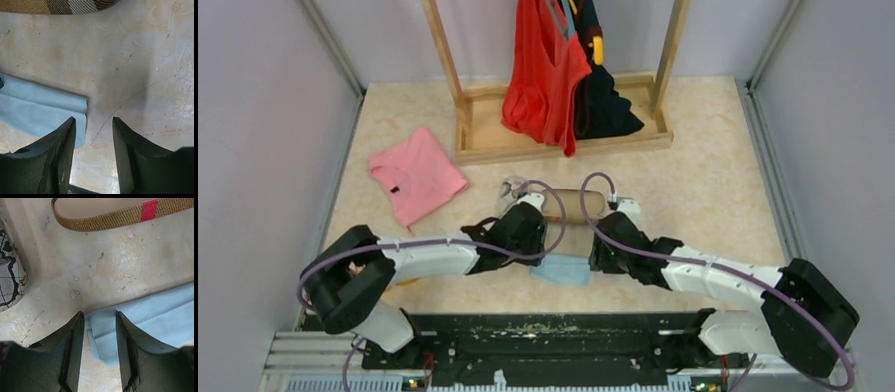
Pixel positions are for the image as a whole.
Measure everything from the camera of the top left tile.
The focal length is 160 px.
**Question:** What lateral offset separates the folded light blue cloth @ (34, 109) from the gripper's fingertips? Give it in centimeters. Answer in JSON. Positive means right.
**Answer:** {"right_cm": -7.5}

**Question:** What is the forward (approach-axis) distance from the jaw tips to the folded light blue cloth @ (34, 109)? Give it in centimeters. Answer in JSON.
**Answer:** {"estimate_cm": 3.3}

